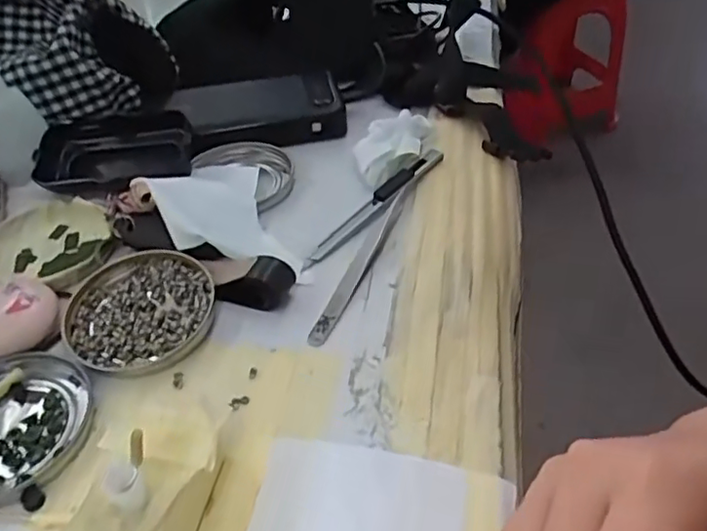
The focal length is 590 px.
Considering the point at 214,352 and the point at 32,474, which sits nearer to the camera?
the point at 32,474

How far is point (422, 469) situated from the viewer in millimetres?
255

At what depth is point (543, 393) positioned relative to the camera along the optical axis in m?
1.121

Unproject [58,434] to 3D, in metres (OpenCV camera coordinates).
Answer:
(-0.138, 0.079, 0.280)

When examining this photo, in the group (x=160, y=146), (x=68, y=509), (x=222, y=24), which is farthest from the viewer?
(x=222, y=24)

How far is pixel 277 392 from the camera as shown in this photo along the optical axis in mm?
290

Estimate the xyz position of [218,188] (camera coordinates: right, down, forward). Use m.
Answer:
(-0.089, -0.051, 0.394)

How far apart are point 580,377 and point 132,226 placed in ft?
3.193

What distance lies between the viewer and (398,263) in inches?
13.81

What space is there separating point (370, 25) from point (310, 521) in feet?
1.492

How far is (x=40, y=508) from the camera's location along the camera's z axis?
25.3cm

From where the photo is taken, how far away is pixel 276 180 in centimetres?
42.7

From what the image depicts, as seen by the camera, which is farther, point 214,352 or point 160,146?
point 160,146

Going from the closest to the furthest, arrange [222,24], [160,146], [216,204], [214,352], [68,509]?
1. [68,509]
2. [214,352]
3. [216,204]
4. [160,146]
5. [222,24]

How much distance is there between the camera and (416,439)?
0.266 metres

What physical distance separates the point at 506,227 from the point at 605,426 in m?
0.877

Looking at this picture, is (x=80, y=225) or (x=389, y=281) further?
(x=80, y=225)

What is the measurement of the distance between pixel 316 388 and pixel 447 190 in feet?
0.553

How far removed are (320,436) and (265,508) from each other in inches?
1.55

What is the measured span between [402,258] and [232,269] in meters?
0.099

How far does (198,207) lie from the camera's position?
0.368 metres

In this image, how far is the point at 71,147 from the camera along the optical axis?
0.438m

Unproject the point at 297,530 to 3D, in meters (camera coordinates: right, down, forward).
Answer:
(-0.022, 0.107, 0.239)
